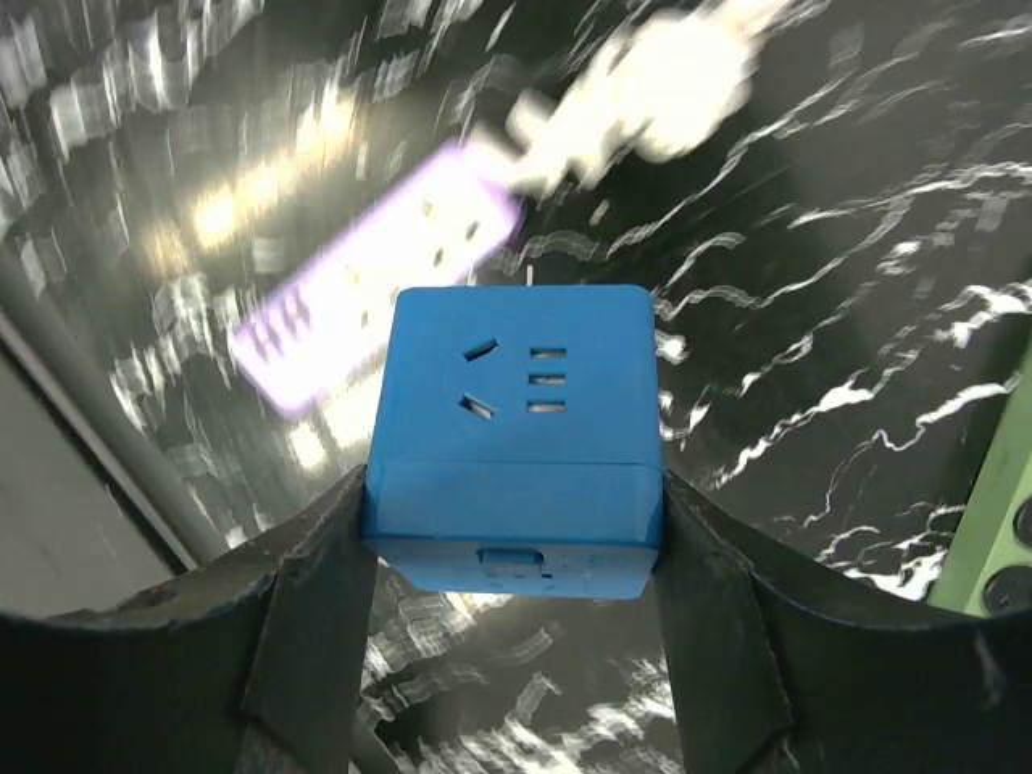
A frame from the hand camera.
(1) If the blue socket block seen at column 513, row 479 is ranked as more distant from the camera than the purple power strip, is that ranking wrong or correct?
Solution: wrong
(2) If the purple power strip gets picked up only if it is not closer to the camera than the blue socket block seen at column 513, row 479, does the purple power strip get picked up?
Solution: yes
